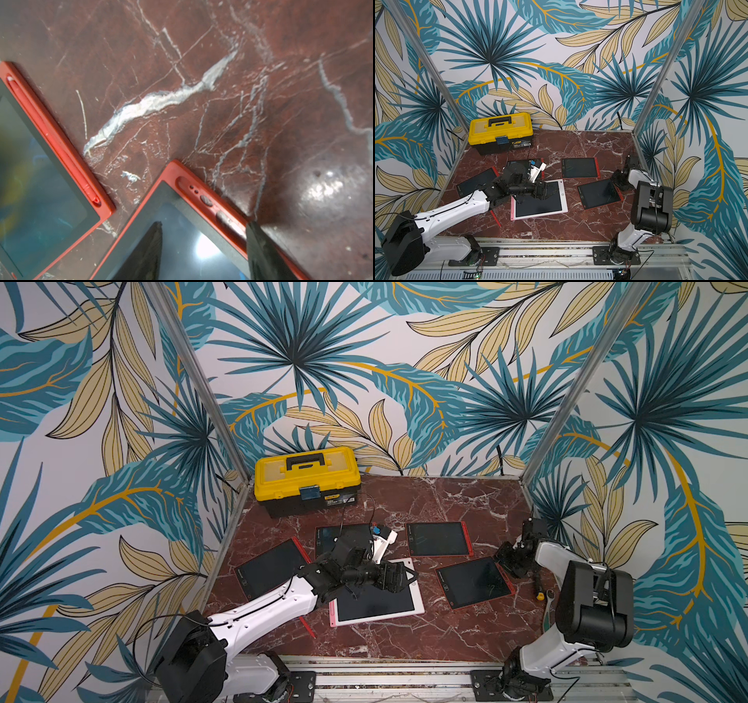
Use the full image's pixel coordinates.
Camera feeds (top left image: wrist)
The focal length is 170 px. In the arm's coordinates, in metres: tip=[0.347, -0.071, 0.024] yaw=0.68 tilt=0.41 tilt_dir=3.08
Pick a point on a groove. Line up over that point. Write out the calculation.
Groove: at (206, 200)
Where the gripper would land: (209, 219)
Error right in the image ≈ -0.002 m
Error up in the image ≈ 0.010 m
Image right, in the arm's axes = (cos(yaw), sin(yaw)) = (cos(0.68), sin(0.68)) = (0.778, 0.629)
Image up, in the arm's axes = (-sin(yaw), cos(yaw)) = (-0.629, 0.778)
Move = error right * image right + error up * image up = -0.002 * (0.778, 0.629) + 0.010 * (-0.629, 0.778) = (-0.008, 0.007) m
Target = tip + move = (0.347, -0.071) + (-0.008, 0.007) = (0.339, -0.064) m
Distance to move = sqrt((-0.008)^2 + 0.007^2) = 0.011 m
Lined up before the move (within 0.02 m)? 0.011 < 0.02, so yes
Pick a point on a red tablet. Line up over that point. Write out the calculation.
Red tablet: at (190, 257)
Where the gripper would land: (209, 219)
Error right in the image ≈ -0.014 m
Error up in the image ≈ -0.033 m
Image right, in the arm's axes = (cos(yaw), sin(yaw)) = (cos(0.68), sin(0.68)) = (0.778, 0.629)
Image up, in the arm's axes = (-sin(yaw), cos(yaw)) = (-0.629, 0.778)
Move = error right * image right + error up * image up = -0.014 * (0.778, 0.629) + (-0.033) * (-0.629, 0.778) = (0.010, -0.034) m
Target = tip + move = (0.347, -0.071) + (0.010, -0.034) = (0.357, -0.105) m
Distance to move = sqrt(0.010^2 + (-0.034)^2) = 0.035 m
Lined up before the move (within 0.02 m)? 0.035 >= 0.02, so no
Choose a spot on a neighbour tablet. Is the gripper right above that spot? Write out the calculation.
Neighbour tablet: at (29, 180)
Where the gripper would land: (209, 219)
Error right in the image ≈ -0.176 m
Error up in the image ≈ -0.004 m
Image right, in the arm's axes = (cos(yaw), sin(yaw)) = (cos(0.68), sin(0.68)) = (0.778, 0.629)
Image up, in the arm's axes = (-sin(yaw), cos(yaw)) = (-0.629, 0.778)
Move = error right * image right + error up * image up = -0.176 * (0.778, 0.629) + (-0.004) * (-0.629, 0.778) = (-0.134, -0.114) m
Target = tip + move = (0.347, -0.071) + (-0.134, -0.114) = (0.213, -0.185) m
Distance to move = sqrt((-0.134)^2 + (-0.114)^2) = 0.176 m
Lined up (within 0.02 m)? 0.176 >= 0.02, so no
